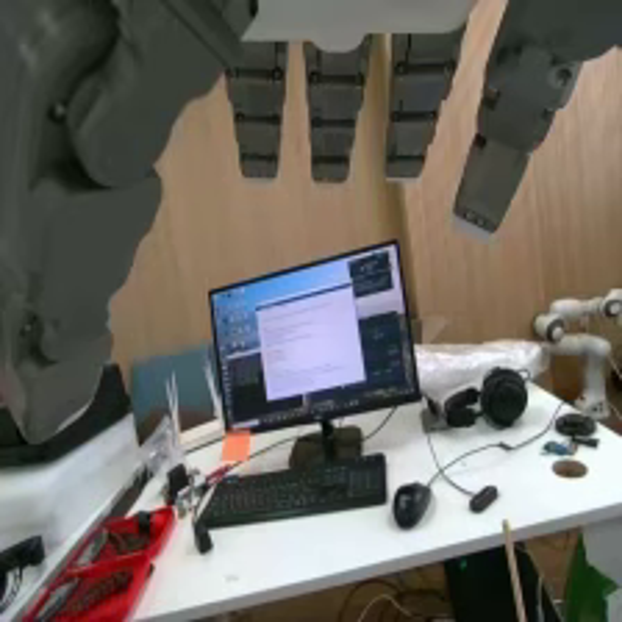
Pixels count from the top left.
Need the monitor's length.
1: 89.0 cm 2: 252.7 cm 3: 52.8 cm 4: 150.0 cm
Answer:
3
